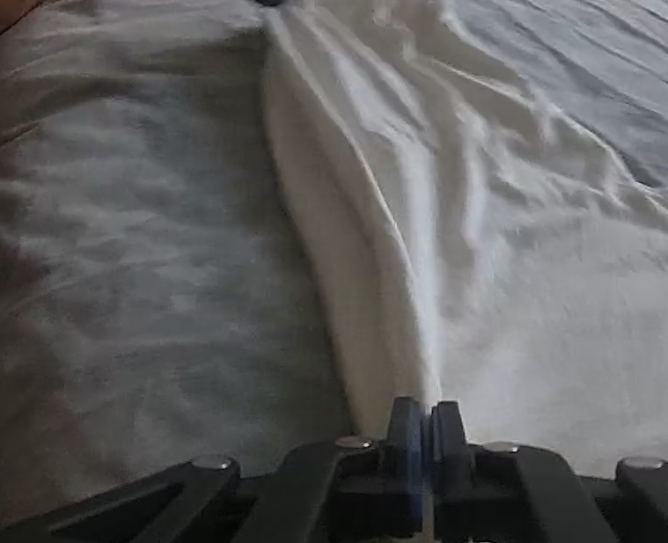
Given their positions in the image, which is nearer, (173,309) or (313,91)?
(173,309)

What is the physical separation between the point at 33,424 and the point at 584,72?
1.236ft

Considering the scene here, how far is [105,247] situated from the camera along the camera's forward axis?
242mm

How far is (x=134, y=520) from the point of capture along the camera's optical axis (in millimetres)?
79

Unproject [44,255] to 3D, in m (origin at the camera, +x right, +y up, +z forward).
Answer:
(-0.113, 0.005, 0.237)

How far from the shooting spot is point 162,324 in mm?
217

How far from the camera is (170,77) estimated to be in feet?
1.111

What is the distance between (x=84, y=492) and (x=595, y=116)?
0.323 metres

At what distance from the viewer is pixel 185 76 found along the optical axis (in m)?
0.341

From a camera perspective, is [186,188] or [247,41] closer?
[186,188]

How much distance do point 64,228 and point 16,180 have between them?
0.162 feet

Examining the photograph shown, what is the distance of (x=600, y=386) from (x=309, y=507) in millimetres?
153

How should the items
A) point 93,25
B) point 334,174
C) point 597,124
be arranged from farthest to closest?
point 93,25, point 597,124, point 334,174

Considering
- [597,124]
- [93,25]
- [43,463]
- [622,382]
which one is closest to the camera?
[43,463]

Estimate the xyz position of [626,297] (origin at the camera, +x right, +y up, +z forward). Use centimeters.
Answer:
(11.2, -1.1, 23.4)

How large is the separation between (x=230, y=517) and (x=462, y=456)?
41mm

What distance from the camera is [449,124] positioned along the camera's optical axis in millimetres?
299

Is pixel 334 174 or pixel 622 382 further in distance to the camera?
pixel 334 174

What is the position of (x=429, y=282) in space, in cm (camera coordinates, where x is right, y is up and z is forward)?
(3.4, -0.4, 23.5)

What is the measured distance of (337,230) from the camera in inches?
9.44

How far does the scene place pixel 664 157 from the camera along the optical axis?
32.1 centimetres

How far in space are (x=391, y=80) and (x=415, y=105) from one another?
0.023 meters

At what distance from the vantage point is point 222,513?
8.4cm
